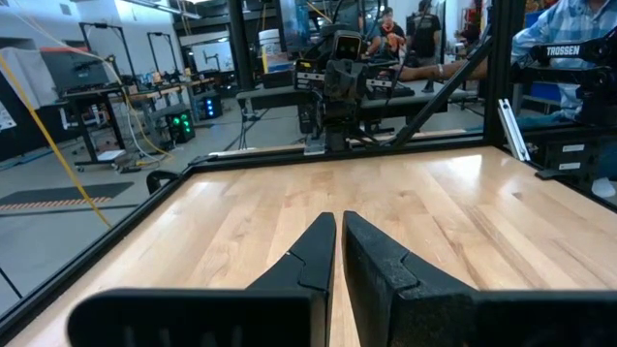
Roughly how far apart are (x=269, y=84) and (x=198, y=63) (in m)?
4.614

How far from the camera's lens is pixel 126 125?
453.0 centimetres

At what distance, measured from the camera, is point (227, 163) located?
2.629ft

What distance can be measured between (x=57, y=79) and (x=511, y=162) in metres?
4.898

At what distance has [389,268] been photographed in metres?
0.068

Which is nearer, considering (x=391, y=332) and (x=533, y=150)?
(x=391, y=332)

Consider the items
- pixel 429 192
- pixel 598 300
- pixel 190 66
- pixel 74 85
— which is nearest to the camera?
pixel 598 300

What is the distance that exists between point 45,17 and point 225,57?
242.2cm

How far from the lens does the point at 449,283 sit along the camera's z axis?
0.061 metres

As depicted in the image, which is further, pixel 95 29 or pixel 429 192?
pixel 95 29

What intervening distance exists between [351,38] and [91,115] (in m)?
4.782

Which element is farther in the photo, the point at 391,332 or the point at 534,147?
the point at 534,147

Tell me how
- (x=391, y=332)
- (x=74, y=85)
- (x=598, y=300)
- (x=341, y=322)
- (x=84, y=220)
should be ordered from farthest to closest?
(x=74, y=85)
(x=84, y=220)
(x=341, y=322)
(x=391, y=332)
(x=598, y=300)

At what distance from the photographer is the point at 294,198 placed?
1.939ft

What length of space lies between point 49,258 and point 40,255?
5.20 inches

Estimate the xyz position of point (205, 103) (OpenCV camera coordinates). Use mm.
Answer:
(-1760, -1202, 5384)

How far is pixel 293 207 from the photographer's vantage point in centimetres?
55.6

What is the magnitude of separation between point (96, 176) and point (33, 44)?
7.115 ft

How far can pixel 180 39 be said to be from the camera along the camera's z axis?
523.1 centimetres

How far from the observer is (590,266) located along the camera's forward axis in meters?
0.332

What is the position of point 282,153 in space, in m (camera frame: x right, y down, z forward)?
(-0.069, -0.052, 0.826)

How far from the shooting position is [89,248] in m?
0.476

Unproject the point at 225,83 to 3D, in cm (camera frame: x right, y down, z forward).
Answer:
(-143.5, -154.1, 541.2)
